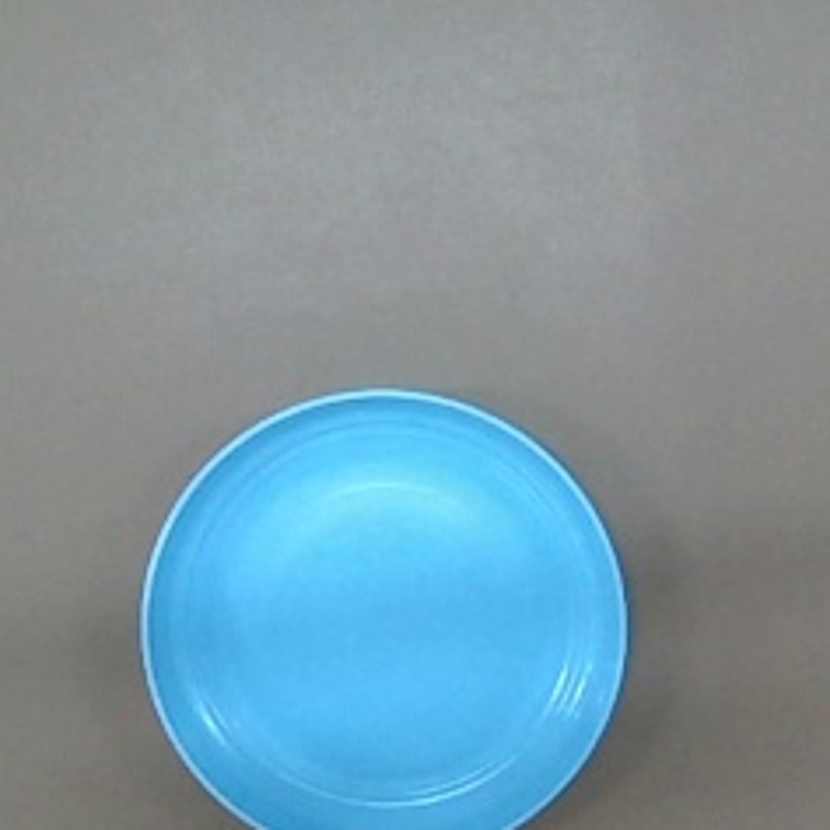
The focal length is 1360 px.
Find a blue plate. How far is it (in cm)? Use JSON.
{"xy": [383, 579], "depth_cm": 57.2}
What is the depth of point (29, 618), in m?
0.58
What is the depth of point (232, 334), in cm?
56.5
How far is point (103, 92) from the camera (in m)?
0.55
